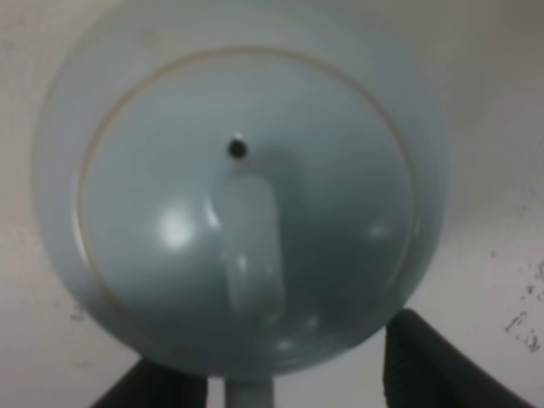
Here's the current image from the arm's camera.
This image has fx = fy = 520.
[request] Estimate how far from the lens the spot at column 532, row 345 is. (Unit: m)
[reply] 0.175 m
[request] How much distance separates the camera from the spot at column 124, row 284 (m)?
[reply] 0.077 m
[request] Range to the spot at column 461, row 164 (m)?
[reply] 0.152 m
